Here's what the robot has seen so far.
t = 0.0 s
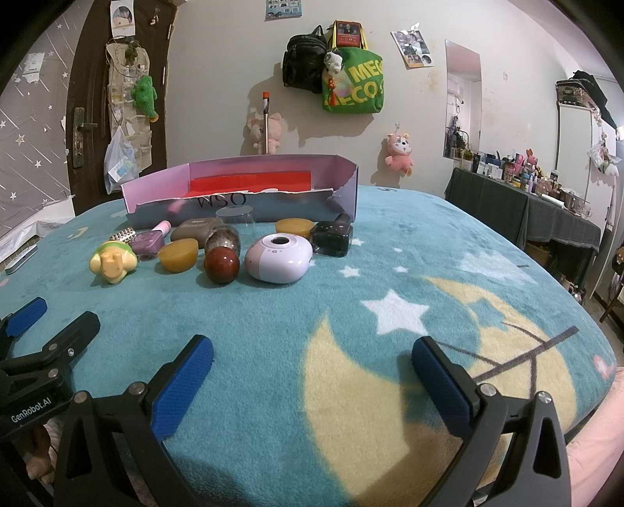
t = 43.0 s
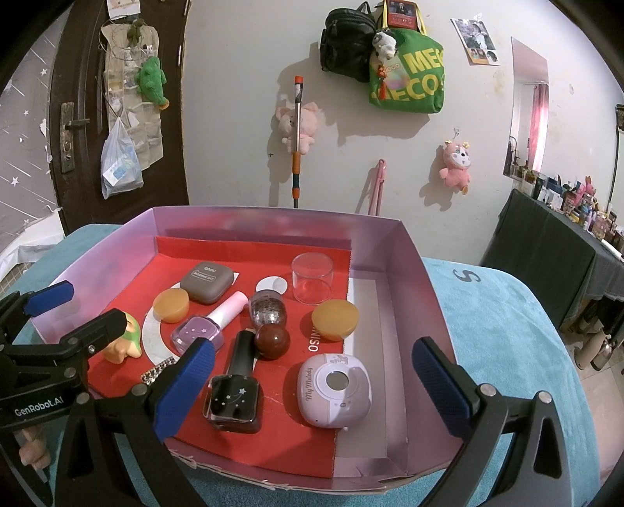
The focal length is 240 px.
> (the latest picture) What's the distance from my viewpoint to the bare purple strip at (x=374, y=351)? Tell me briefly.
Its depth is about 183 mm.
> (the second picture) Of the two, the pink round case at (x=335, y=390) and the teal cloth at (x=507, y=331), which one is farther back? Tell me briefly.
The farther one is the teal cloth.
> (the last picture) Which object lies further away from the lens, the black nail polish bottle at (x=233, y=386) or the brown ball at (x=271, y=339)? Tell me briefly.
The brown ball is the more distant one.
